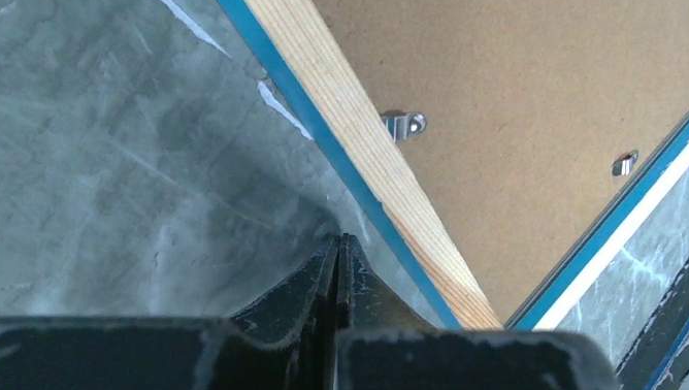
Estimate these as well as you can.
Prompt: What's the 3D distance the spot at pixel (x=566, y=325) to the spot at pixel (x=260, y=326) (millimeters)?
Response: 235 mm

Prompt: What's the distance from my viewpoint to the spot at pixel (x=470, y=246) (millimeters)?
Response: 177 mm

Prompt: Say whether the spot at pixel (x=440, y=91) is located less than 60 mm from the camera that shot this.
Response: no

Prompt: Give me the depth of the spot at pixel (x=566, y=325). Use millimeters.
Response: 254 mm

